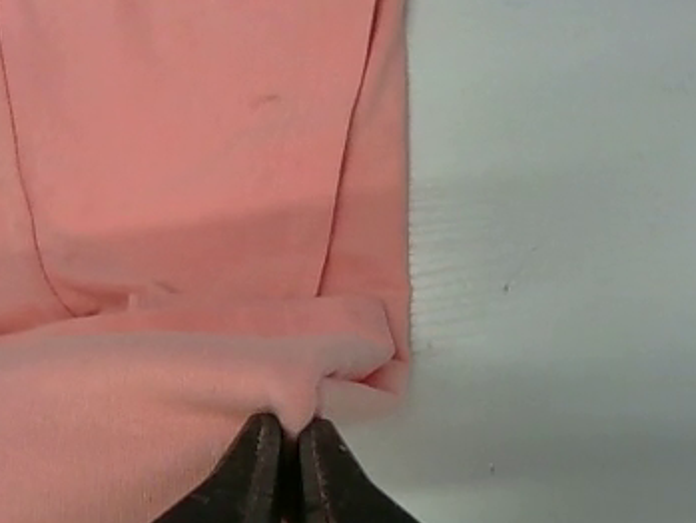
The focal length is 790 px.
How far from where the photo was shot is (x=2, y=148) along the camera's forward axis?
0.322 meters

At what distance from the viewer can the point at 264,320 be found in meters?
0.298

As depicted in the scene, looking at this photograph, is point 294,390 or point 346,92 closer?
point 294,390

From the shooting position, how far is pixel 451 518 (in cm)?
29.6

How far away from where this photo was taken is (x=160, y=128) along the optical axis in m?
0.323

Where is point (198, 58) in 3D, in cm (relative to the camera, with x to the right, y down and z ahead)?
(-6.1, -8.2, 32.5)

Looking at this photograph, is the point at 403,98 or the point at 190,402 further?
the point at 403,98

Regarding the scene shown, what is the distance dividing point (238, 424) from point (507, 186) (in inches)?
7.37

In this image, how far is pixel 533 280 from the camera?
303mm

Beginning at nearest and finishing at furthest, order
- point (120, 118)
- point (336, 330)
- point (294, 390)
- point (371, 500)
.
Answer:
point (371, 500), point (294, 390), point (336, 330), point (120, 118)

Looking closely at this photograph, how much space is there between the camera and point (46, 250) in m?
0.322

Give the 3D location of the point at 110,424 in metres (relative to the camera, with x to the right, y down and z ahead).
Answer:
(-0.048, 0.033, 0.153)

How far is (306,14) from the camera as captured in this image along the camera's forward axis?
321 millimetres

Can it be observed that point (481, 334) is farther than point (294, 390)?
Yes

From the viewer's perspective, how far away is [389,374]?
0.996ft

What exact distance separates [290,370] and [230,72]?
0.657 ft

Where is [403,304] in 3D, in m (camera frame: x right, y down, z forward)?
(0.021, 0.017, 0.306)

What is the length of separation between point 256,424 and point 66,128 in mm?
230

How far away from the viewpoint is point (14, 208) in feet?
1.068

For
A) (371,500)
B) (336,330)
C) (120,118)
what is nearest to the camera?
(371,500)

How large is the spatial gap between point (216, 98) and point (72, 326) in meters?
0.109

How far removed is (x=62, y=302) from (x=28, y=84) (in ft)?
0.296

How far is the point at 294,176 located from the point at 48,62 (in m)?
0.113
